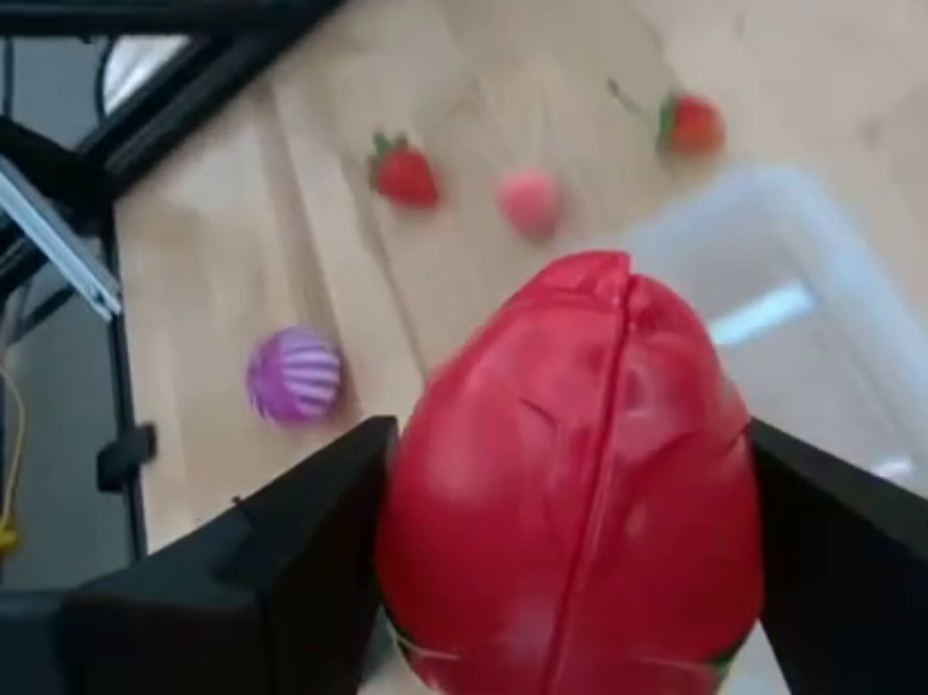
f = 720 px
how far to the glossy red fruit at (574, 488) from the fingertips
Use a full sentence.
The Euclidean distance from the gripper fingertips to the glossy red fruit at (574, 488) is 4.0 centimetres.
